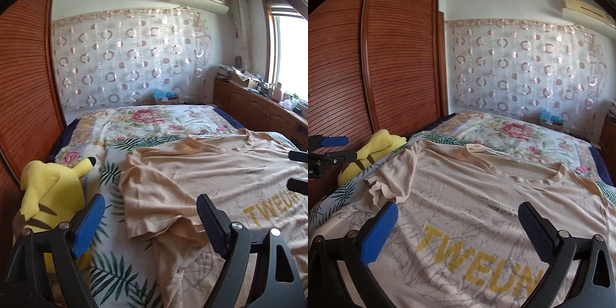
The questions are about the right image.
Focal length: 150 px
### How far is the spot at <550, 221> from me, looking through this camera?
22.0 centimetres.

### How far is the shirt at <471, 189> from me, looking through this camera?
30.7 centimetres.

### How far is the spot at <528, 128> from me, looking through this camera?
121.3 centimetres.

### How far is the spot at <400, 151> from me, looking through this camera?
44.7 centimetres.

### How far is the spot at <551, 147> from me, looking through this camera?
95.7 centimetres.

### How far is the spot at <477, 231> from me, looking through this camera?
22.4 centimetres.

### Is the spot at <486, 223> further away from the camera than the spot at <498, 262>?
Yes.

